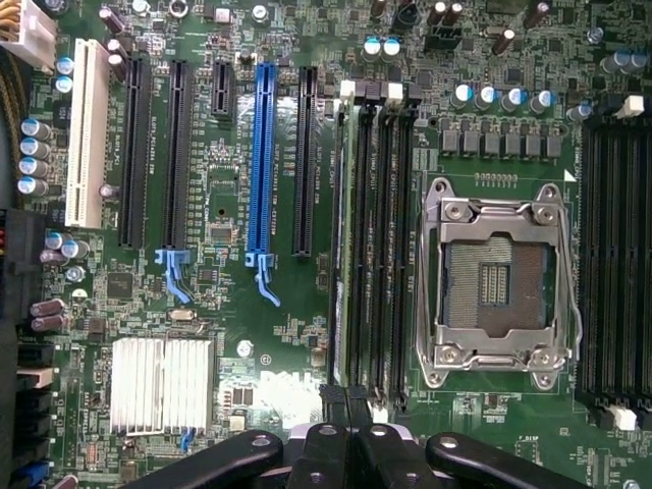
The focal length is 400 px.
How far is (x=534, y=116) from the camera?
7.97 inches

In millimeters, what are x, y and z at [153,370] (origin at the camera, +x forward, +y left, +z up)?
(184, 79, -56)

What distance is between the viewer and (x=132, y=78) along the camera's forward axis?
0.187 metres

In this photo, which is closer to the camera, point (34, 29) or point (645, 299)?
point (34, 29)

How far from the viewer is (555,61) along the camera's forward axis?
0.203 metres

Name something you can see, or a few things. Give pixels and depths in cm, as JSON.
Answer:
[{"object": "thin pale-green strip", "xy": [346, 234], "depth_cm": 18.7}, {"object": "ribbed silver heatsink", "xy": [163, 382], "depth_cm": 18.4}]

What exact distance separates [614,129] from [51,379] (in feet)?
0.992

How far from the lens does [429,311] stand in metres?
0.196

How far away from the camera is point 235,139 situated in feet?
0.645

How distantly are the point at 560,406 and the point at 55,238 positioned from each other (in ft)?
0.849

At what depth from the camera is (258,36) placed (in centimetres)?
19.8

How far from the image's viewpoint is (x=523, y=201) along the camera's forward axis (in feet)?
0.652

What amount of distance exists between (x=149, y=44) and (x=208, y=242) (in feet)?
0.337

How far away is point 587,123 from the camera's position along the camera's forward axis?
199 millimetres

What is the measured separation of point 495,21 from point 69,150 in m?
0.216

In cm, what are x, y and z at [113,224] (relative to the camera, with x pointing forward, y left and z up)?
(19.4, 10.3, 1.2)
